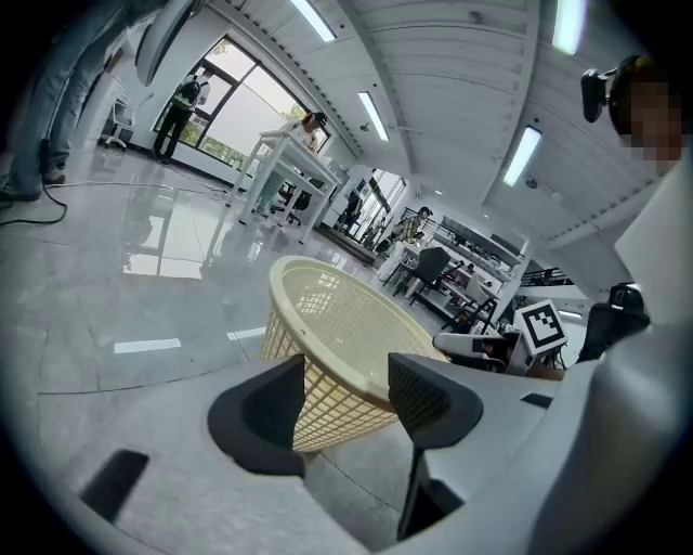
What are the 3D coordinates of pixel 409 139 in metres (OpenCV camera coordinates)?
(1.373, -2.911, 2.778)

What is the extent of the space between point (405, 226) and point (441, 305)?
1707 mm

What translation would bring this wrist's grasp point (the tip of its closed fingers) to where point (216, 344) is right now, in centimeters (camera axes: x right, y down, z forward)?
(-27.8, 9.1, 16.3)

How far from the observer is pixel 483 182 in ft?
8.27

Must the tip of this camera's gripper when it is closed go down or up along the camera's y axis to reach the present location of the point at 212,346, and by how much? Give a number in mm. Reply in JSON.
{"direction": "down", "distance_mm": 93}

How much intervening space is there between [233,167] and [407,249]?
3875mm

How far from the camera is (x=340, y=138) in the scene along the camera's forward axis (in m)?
3.79

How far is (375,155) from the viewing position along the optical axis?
425.1 cm

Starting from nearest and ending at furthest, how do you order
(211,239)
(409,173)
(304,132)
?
(211,239) < (304,132) < (409,173)

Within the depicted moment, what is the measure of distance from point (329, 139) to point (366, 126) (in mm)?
1518

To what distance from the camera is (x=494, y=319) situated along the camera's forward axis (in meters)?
2.66

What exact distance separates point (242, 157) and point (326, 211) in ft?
8.36

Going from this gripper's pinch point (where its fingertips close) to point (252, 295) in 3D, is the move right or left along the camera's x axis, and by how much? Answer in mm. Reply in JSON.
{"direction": "left", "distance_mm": 316}

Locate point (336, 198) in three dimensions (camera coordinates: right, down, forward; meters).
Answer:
(-0.274, -2.175, 4.421)

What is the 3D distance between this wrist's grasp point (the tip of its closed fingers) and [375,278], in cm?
254.4

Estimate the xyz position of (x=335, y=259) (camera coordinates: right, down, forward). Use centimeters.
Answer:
(-13.6, -19.4, 206.1)

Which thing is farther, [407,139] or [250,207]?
[407,139]

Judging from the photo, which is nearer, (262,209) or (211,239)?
(211,239)

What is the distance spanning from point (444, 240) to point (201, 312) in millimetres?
3749

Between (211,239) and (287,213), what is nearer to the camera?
(211,239)

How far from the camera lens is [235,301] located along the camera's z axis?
0.42m

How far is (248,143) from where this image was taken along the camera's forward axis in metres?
2.63

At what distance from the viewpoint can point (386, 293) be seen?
195.8 cm

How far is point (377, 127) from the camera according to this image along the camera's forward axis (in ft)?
8.23

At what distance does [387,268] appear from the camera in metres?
2.90

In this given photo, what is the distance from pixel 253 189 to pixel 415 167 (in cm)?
419.9

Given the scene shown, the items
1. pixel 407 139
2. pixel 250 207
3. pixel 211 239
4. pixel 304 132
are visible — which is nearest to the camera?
pixel 211 239
